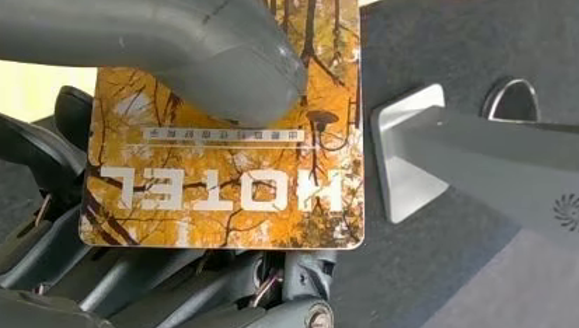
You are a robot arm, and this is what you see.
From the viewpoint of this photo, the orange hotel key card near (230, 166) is 0.12m away.
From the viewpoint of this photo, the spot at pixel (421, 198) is 1.76m away.
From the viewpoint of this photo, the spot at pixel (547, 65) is 2.26m away.
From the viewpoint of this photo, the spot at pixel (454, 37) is 1.84m away.
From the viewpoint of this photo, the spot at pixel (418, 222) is 1.83m away.
